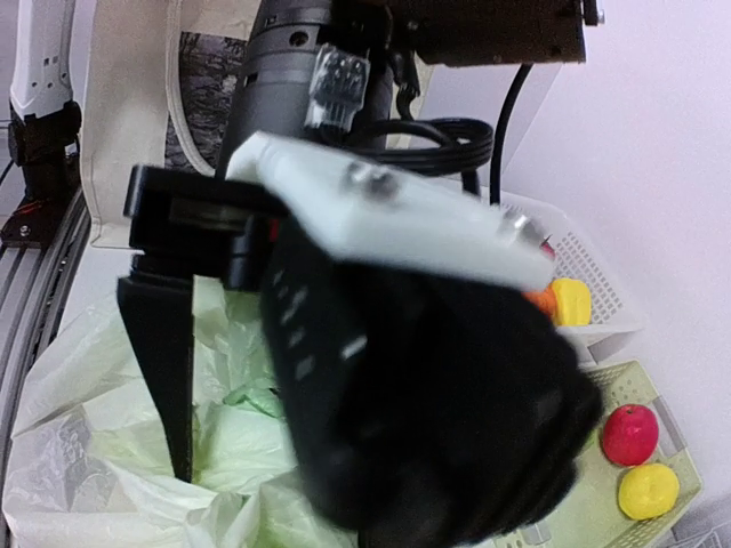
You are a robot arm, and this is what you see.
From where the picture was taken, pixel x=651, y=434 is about 0.353 meters away.
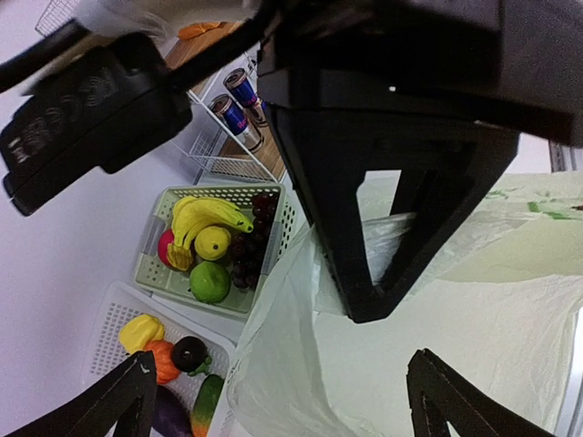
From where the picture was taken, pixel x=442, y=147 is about 0.068 meters away.
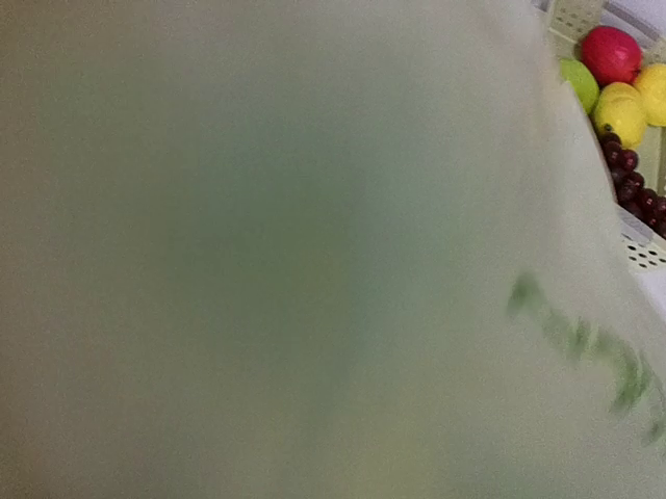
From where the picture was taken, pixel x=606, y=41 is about 0.265 meters away.
